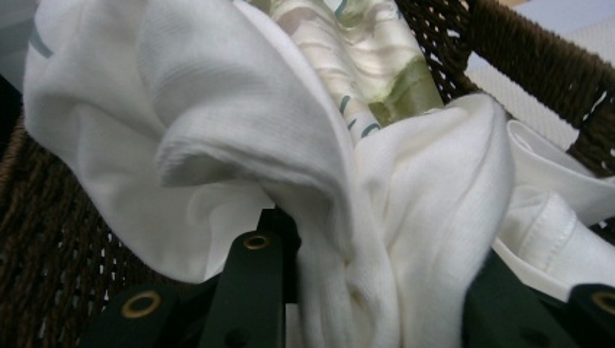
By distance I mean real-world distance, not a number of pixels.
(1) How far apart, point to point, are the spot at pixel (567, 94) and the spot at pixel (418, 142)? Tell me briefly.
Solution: Straight line: 4.9 inches.
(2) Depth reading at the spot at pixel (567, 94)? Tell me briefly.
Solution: Maybe 5.8 inches.
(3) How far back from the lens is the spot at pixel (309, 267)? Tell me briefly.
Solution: About 2.9 inches from the camera.
